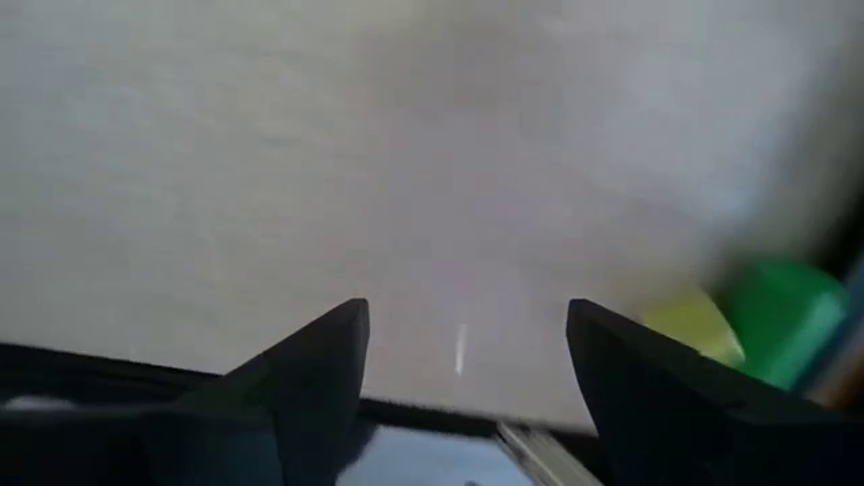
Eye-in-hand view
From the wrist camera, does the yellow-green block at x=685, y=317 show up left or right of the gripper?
Right
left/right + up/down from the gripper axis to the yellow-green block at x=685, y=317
9.9 cm to the right and 4.1 cm down
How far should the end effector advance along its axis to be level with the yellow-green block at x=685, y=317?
Approximately 7.0 cm
